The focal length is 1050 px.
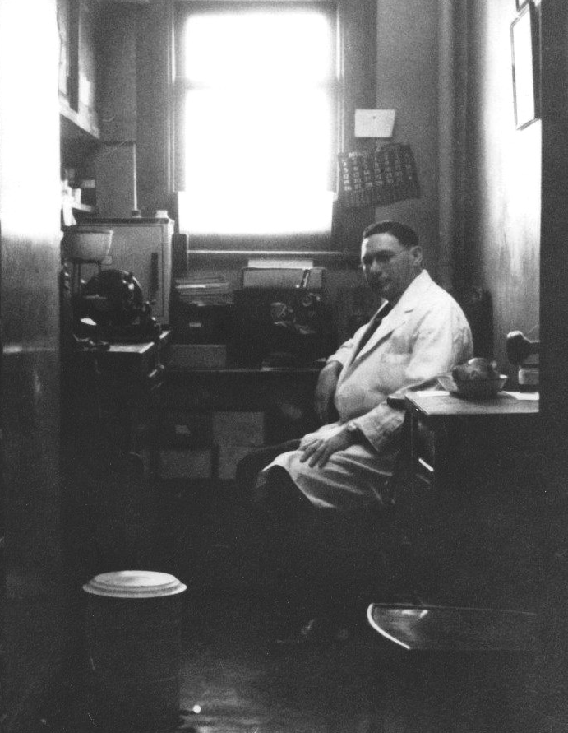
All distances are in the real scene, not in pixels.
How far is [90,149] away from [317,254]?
141cm

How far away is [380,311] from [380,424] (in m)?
0.74

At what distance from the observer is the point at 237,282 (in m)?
5.91

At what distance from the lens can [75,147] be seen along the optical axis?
19.1 ft

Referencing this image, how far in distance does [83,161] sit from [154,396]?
1.79 metres

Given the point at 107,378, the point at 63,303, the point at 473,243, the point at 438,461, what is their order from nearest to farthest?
the point at 438,461, the point at 63,303, the point at 107,378, the point at 473,243

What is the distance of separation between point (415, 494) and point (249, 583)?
42.8 inches

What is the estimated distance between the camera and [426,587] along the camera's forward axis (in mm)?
3775

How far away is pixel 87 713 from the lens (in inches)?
109

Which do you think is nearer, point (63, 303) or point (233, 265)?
point (63, 303)

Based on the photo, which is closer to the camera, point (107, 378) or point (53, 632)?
point (53, 632)

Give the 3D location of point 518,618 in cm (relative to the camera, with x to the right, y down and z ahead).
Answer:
(51, 55, 227)

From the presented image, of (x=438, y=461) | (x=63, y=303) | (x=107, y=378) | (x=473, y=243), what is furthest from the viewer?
(x=473, y=243)

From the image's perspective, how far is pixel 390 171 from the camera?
5650mm

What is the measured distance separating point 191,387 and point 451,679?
11.4 ft

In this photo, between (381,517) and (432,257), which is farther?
(432,257)

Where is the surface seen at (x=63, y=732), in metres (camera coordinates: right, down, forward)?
(-0.56, 0.93, 2.65)

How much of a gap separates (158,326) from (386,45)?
2315mm

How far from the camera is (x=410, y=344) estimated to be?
3.79 meters

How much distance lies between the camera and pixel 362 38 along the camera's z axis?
594cm

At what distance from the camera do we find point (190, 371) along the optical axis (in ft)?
17.2

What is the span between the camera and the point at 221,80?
239 inches

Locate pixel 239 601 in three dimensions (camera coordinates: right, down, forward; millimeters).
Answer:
(-164, 866, 3847)
